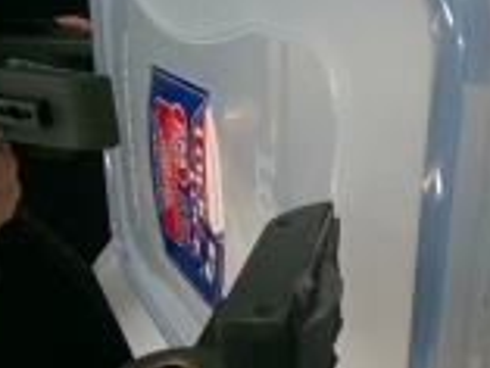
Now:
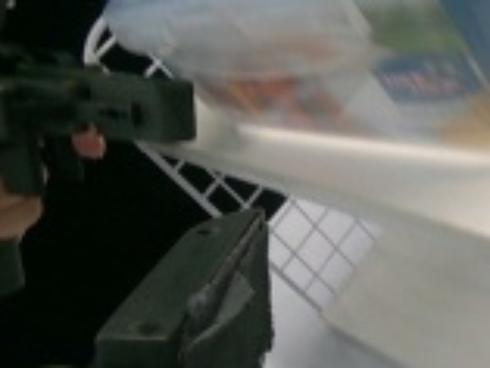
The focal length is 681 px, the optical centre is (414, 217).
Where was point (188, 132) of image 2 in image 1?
moved
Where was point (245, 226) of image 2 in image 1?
on the gripper
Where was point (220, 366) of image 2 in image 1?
on the gripper
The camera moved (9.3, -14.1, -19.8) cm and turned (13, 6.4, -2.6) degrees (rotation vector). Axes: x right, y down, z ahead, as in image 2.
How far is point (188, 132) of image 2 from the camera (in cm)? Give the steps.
In image 1: it moved, so can't triangulate
Depth by eye ≈ 26.4 cm
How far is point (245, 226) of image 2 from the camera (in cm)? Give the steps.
In image 1: it moves with the camera, so can't triangulate
Depth by eye ≈ 9.4 cm
